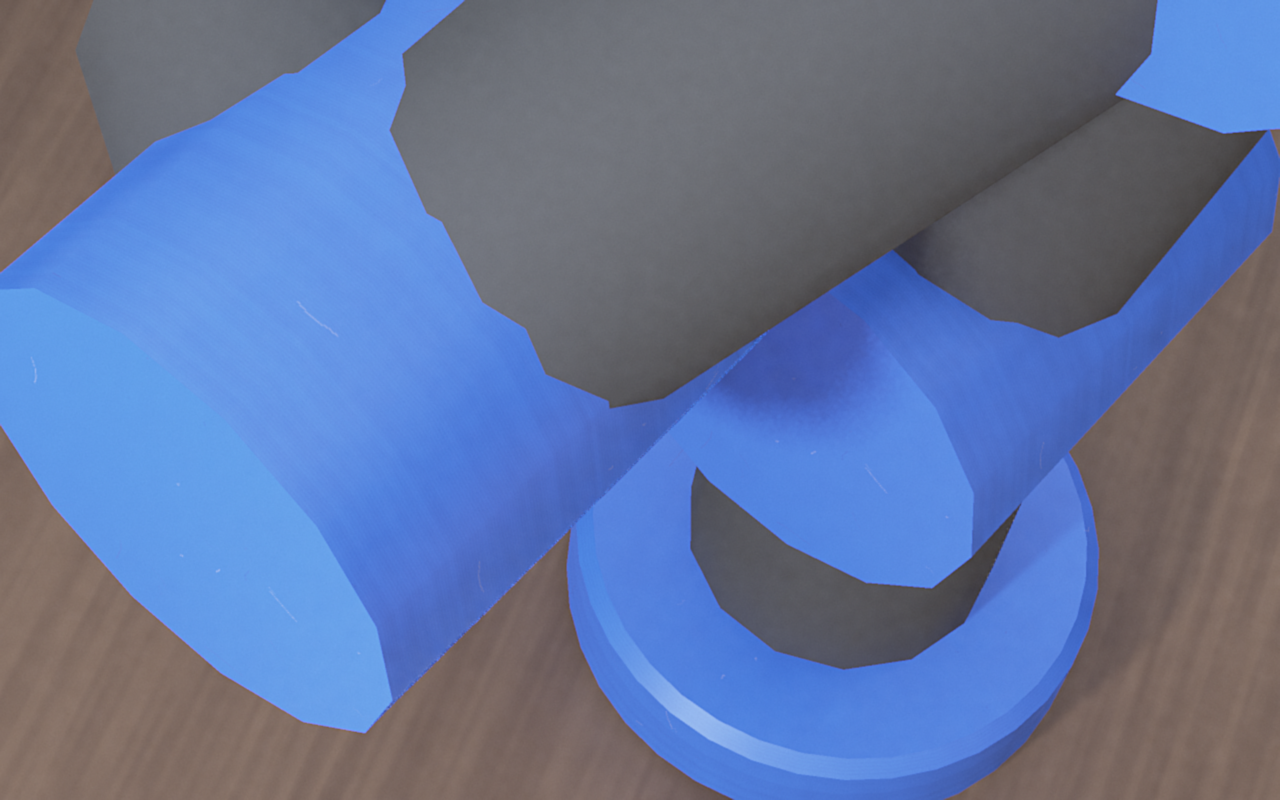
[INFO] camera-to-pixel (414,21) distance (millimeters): 606
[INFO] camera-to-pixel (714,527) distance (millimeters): 845
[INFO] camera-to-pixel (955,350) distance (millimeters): 692
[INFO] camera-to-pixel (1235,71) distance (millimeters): 551
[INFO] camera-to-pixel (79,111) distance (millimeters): 956
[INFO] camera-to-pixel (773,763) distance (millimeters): 847
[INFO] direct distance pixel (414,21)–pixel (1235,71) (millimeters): 149
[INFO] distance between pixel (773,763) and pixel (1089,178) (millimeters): 252
